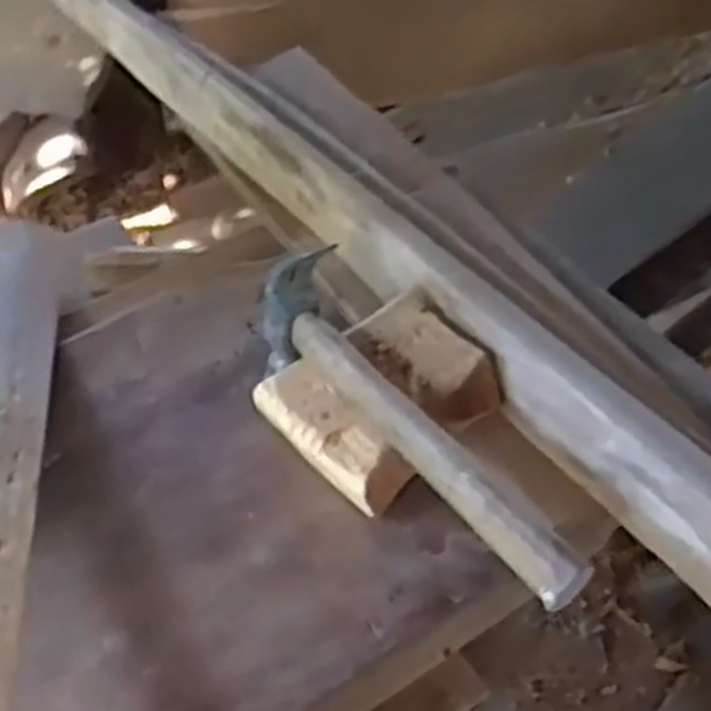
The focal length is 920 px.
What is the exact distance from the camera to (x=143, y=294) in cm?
74.1

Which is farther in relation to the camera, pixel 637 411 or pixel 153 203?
pixel 153 203

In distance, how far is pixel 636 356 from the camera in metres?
0.69

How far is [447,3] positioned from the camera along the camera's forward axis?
236.0 centimetres

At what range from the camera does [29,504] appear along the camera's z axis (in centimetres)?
53.3

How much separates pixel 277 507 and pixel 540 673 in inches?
33.71

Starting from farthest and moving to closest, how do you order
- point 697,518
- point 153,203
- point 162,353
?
point 153,203
point 162,353
point 697,518

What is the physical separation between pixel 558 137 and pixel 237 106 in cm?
127.4

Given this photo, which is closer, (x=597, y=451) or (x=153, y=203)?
(x=597, y=451)

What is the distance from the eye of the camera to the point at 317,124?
2.711ft

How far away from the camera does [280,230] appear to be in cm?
77.3

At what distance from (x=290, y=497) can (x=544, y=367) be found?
18.1 centimetres

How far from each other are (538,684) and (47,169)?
1228 millimetres

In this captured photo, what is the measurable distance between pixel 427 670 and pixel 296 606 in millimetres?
128

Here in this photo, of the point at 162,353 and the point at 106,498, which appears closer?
the point at 106,498

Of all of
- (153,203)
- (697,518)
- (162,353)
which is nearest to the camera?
(697,518)

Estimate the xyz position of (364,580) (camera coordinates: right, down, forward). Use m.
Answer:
(0.006, 0.140, 0.561)

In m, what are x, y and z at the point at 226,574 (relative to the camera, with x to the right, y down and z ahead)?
(-0.081, 0.138, 0.562)

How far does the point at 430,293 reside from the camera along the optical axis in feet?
2.20

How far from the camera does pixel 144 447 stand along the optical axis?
0.61 meters

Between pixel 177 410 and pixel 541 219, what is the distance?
1.44 m

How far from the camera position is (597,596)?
1383 millimetres

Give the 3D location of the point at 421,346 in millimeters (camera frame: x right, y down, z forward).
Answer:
(41, -2, 632)
